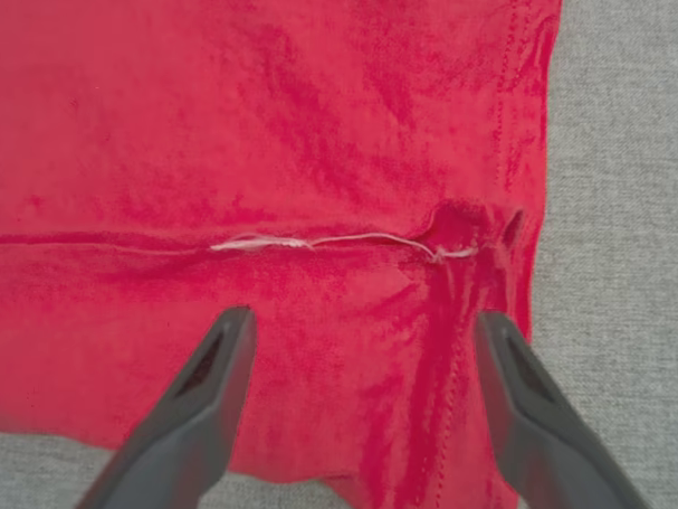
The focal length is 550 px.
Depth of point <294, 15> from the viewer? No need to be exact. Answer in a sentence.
The depth of point <294, 15> is 8 inches.
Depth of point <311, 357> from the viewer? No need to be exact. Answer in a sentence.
The depth of point <311, 357> is 6 inches.
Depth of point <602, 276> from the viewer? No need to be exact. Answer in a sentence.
The depth of point <602, 276> is 6 inches.
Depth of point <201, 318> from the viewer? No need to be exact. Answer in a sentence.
The depth of point <201, 318> is 6 inches.
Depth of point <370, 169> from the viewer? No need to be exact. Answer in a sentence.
The depth of point <370, 169> is 7 inches.
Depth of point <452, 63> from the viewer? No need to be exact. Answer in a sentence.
The depth of point <452, 63> is 7 inches.
